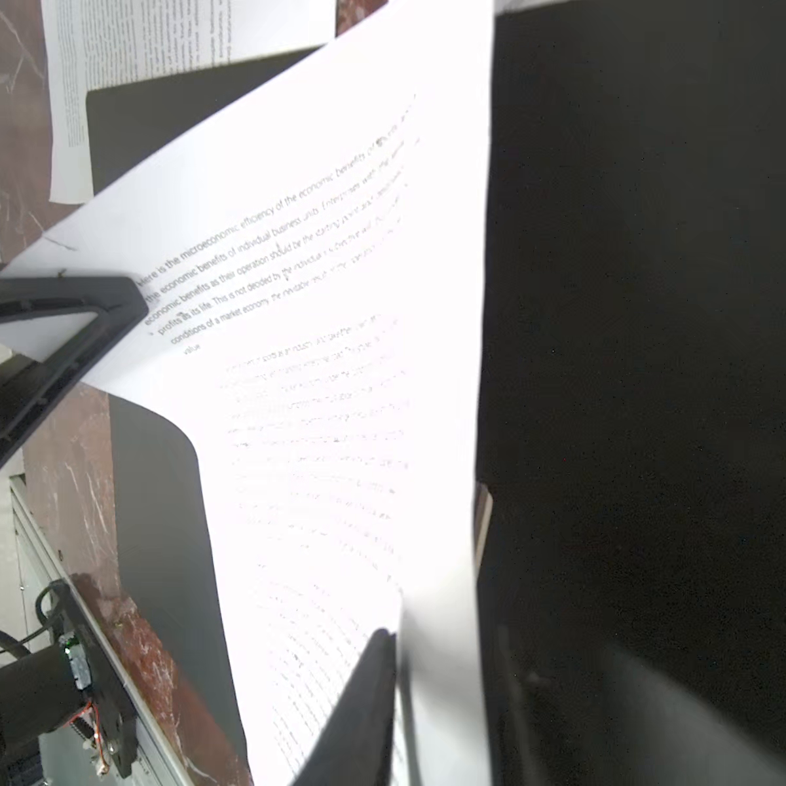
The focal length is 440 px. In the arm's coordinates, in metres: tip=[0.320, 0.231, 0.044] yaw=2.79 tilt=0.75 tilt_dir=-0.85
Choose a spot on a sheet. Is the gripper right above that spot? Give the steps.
Sheet: pixel (296, 230)
Spot straight below the gripper: (505, 586)
Gap right in the image ≈ -0.073 m
Gap up in the image ≈ 0.091 m
Image right, in the arm's axes = (cos(yaw), sin(yaw)) = (cos(2.79), sin(2.79)) = (-0.939, 0.344)
Image up, in the arm's axes = (-sin(yaw), cos(yaw)) = (-0.344, -0.939)
Move = gap right · image right + gap up · image up = -0.073 · (-0.939, 0.344) + 0.091 · (-0.344, -0.939) = (0.037, -0.111) m
New position = tip + move = (0.320, 0.231) + (0.037, -0.111) = (0.357, 0.120) m
Distance to move = √(0.037² + (-0.111)²) = 0.117 m
Lined up (within 0.02 m)? 0.117 ≥ 0.02, so no
